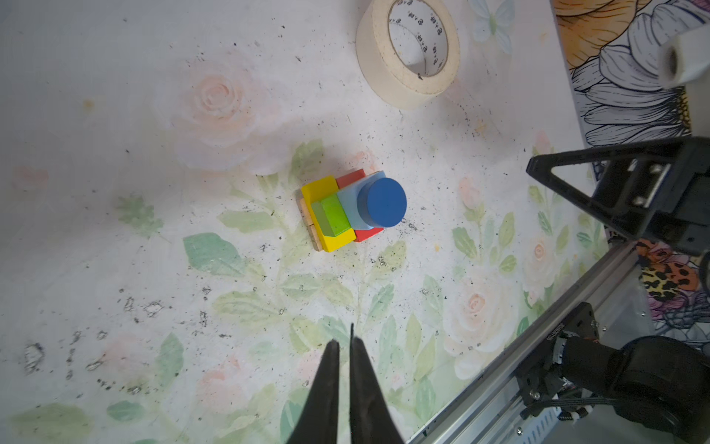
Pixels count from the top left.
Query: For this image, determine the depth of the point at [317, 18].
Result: 260 mm.
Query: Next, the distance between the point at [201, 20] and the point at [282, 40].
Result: 69 mm.
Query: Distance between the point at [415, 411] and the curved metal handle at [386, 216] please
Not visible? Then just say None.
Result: None
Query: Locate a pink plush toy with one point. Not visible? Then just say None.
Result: None
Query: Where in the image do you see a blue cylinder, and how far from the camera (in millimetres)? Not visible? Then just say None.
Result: [385, 202], 160 mm
